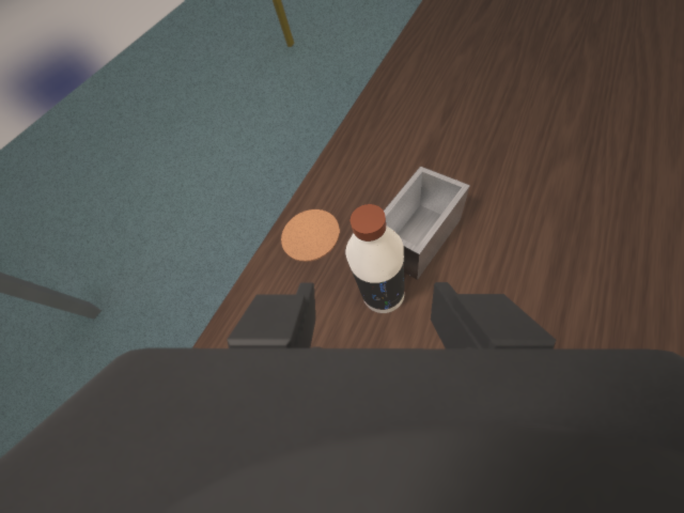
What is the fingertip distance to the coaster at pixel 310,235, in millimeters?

354 millimeters

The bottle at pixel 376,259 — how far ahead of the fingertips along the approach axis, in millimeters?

143 millimeters

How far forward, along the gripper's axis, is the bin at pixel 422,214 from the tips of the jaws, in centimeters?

33.3 centimeters

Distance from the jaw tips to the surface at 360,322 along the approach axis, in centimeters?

22.6 centimeters

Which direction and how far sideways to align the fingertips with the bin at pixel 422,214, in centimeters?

right by 10.6 centimeters

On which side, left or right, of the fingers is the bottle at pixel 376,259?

right

